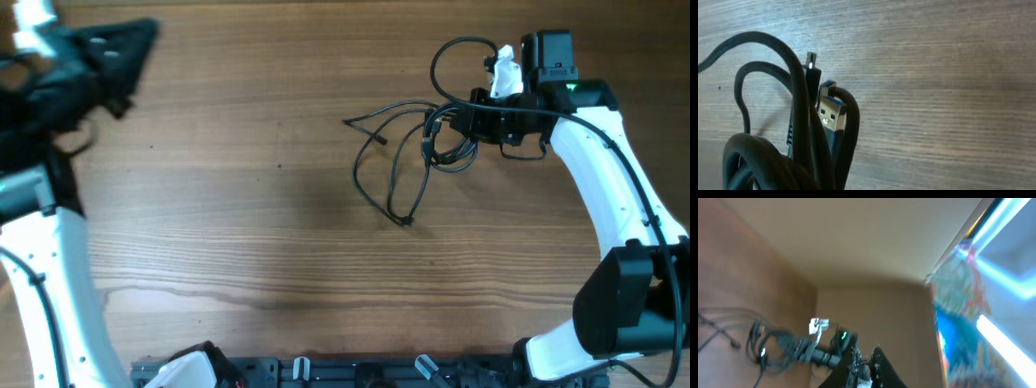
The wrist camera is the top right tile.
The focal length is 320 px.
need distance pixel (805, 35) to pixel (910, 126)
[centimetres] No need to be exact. It's about 11 centimetres.
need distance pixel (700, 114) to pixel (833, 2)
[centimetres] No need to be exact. It's about 19 centimetres.
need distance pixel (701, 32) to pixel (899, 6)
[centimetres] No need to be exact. It's about 21 centimetres.
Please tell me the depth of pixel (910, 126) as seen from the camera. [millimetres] I'd estimate 234 millimetres.
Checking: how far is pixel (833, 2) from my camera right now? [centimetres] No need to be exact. 25 centimetres, roughly.
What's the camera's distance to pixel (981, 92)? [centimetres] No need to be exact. It's roughly 21 centimetres from the lens.
